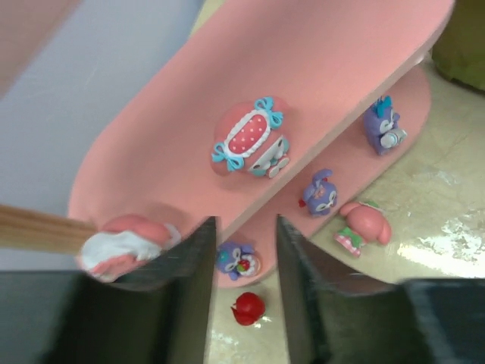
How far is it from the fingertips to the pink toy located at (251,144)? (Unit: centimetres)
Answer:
4.3
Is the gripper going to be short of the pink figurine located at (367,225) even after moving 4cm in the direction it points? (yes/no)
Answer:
yes
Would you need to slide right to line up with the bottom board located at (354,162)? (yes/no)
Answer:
yes
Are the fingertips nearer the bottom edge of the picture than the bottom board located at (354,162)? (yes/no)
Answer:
yes
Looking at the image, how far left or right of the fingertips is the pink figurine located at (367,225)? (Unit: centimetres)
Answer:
13.1 right
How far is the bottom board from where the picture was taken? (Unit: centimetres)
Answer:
35.4
